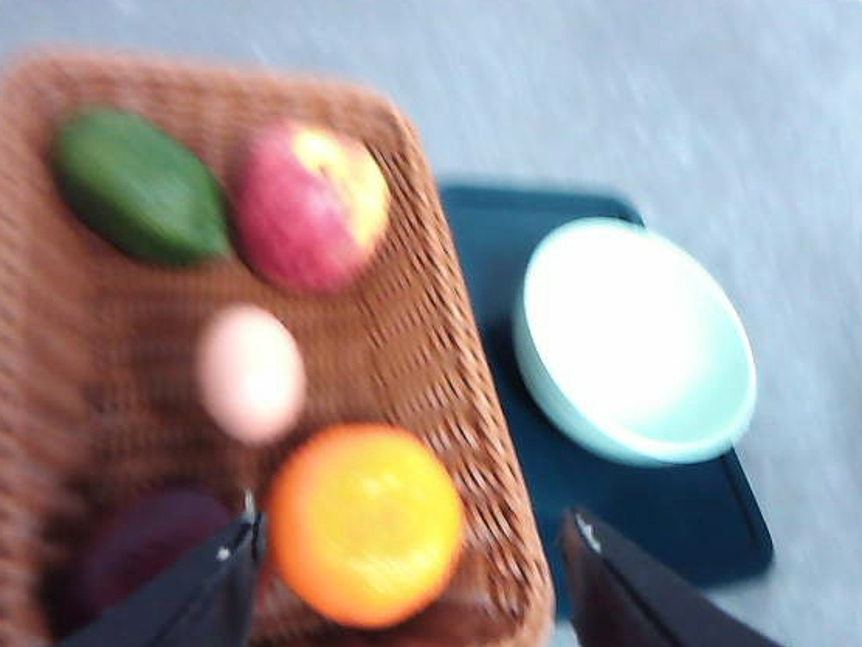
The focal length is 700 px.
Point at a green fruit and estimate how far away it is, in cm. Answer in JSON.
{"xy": [129, 180], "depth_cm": 30.2}
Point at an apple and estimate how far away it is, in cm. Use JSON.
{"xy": [312, 193], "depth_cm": 30.9}
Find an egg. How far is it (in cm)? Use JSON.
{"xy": [250, 363], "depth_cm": 29.8}
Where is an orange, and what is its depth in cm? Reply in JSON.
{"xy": [366, 518], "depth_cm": 26.1}
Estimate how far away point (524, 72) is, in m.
0.540
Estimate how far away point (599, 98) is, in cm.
55.9
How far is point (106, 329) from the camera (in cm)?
31.9
